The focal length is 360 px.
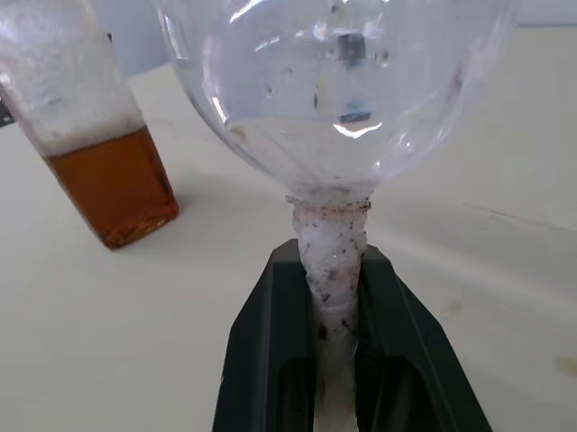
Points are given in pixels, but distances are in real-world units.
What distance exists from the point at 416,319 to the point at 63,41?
18.3 centimetres

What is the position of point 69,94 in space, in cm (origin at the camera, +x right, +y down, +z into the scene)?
(-10.1, -5.9, 16.7)

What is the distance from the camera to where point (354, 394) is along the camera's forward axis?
0.070 m

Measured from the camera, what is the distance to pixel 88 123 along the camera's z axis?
0.177 metres

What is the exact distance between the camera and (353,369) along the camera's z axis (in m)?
0.071

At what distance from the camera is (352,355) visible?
71 millimetres

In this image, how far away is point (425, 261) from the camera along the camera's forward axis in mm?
166

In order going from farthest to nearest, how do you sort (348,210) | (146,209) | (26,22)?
(146,209) → (26,22) → (348,210)

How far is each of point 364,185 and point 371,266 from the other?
18 millimetres

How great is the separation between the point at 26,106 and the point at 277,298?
0.166 m

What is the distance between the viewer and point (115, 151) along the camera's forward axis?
7.50 inches

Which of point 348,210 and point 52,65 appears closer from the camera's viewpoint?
point 348,210

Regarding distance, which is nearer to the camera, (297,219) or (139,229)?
(297,219)

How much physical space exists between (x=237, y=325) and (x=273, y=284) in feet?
0.034

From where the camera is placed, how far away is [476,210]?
7.35 inches

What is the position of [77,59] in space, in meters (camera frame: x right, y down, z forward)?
(-0.095, -0.073, 0.163)

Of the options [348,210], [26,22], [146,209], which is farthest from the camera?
[146,209]

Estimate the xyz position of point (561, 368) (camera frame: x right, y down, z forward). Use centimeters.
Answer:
(9.3, 5.1, 11.8)

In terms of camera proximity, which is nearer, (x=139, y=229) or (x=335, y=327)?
(x=335, y=327)

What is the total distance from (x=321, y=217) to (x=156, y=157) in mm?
168

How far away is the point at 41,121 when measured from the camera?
6.62 inches

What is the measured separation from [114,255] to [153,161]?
0.064 metres

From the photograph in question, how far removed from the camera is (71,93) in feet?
0.547
